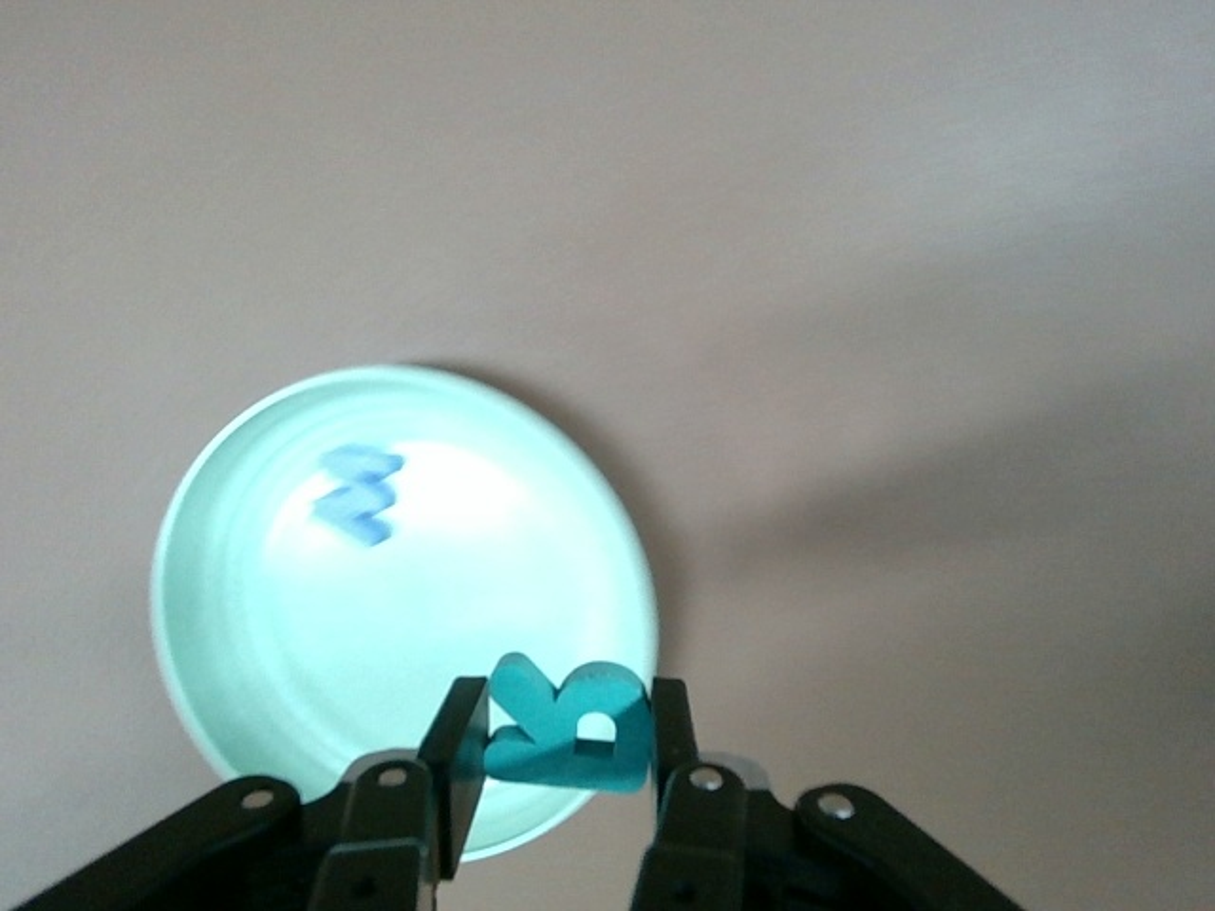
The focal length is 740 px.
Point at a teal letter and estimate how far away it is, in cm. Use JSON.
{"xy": [570, 727], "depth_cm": 14.7}
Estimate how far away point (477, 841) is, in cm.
29.6
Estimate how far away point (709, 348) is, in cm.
27.8
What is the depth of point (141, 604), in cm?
32.2
